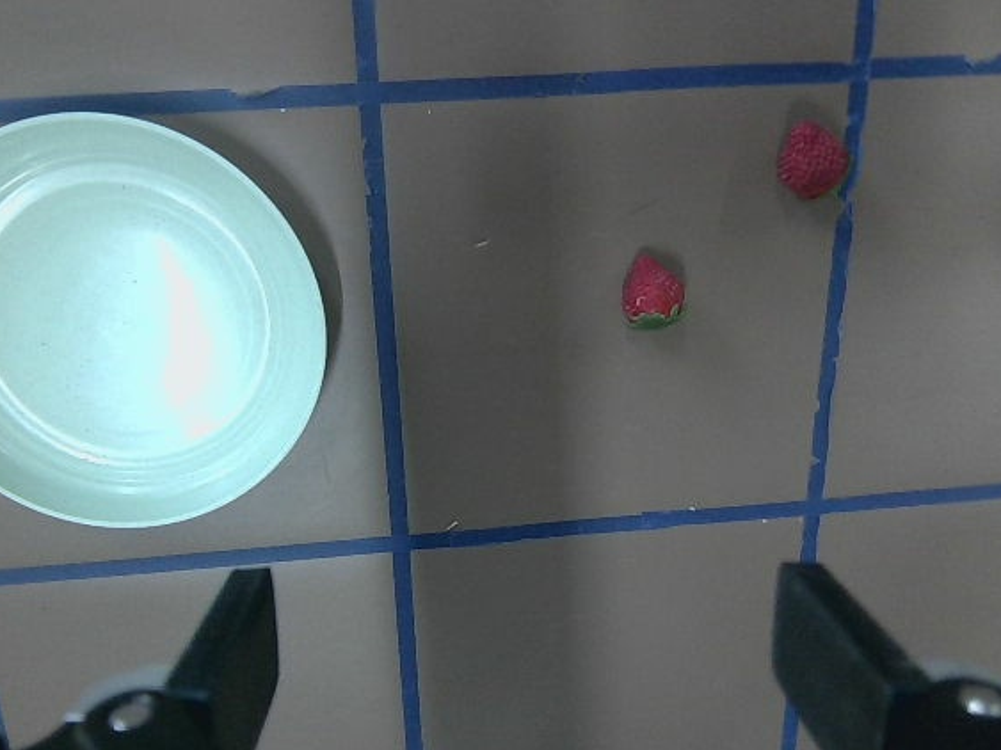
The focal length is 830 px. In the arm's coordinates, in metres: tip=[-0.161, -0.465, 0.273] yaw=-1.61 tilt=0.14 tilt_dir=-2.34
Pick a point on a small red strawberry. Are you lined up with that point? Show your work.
Small red strawberry: pixel (815, 157)
Where the gripper would land: (439, 296)
Error right in the picture ≈ 0.178 m
Error up in the picture ≈ 0.067 m
Picture right, in the arm's axes = (cos(yaw), sin(yaw)) = (cos(-1.61), sin(-1.61)) = (-0.039, -0.999)
Picture up, in the arm's axes = (-sin(yaw), cos(yaw)) = (0.999, -0.039)
Move = error right × picture right + error up × picture up = 0.178 × (-0.039, -0.999) + 0.067 × (0.999, -0.039) = (0.060, -0.180) m
New position = tip + move = (-0.161, -0.465) + (0.060, -0.180) = (-0.101, -0.645) m
Length of the move = √(0.060² + (-0.180)²) = 0.190 m
Lined up (within 0.02 m)? 0.190 ≥ 0.02, so no
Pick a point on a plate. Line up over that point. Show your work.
Plate: pixel (104, 308)
Where the gripper would land: (439, 296)
Error right in the picture ≈ -0.164 m
Error up in the picture ≈ 0.001 m
Picture right, in the arm's axes = (cos(yaw), sin(yaw)) = (cos(-1.61), sin(-1.61)) = (-0.039, -0.999)
Picture up, in the arm's axes = (-sin(yaw), cos(yaw)) = (0.999, -0.039)
Move = error right × picture right + error up × picture up = -0.164 × (-0.039, -0.999) + 0.001 × (0.999, -0.039) = (0.007, 0.164) m
New position = tip + move = (-0.161, -0.465) + (0.007, 0.164) = (-0.154, -0.301) m
Length of the move = √(0.007² + 0.164²) = 0.164 m
Lined up already (within 0.02 m)? 0.164 ≥ 0.02, so no
